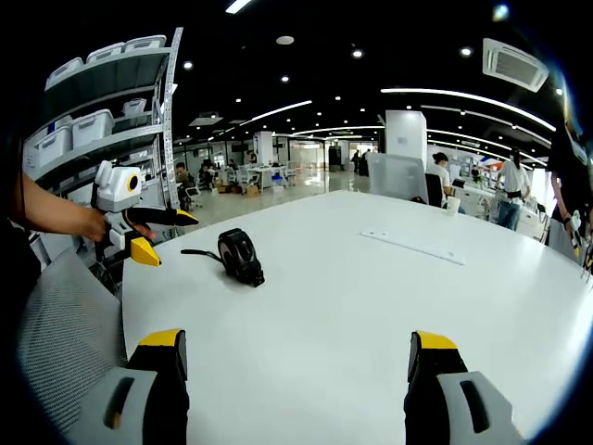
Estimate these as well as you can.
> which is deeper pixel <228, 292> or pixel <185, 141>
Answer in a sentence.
I think pixel <185, 141>.
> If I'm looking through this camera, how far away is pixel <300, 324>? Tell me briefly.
Roughly 24.2 centimetres.
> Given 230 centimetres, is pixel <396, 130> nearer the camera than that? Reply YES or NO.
NO
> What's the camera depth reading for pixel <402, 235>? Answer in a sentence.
I'd say 49.9 centimetres.
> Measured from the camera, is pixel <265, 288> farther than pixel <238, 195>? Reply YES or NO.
NO
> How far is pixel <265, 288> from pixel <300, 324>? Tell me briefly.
Around 10.1 centimetres.
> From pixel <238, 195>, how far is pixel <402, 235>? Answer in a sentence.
It's about 479.2 centimetres.
